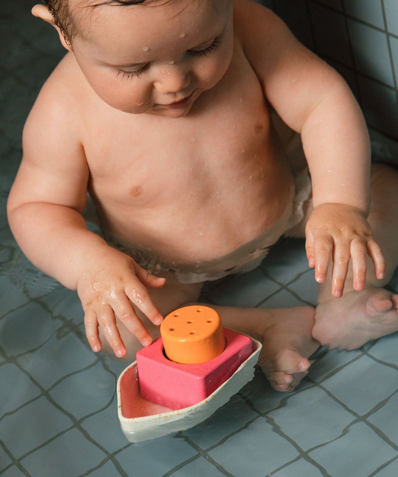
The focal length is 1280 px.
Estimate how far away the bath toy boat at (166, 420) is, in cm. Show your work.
Edges: (117, 403), (253, 378)
True size: about 15.3 cm
Size in pixels = sqrt((253 - 117)^2 + (403 - 378)^2) = 138 px
Depth = focal length * true size / size in pixels = 1280 * 15.3 / 138 = 141.9 cm
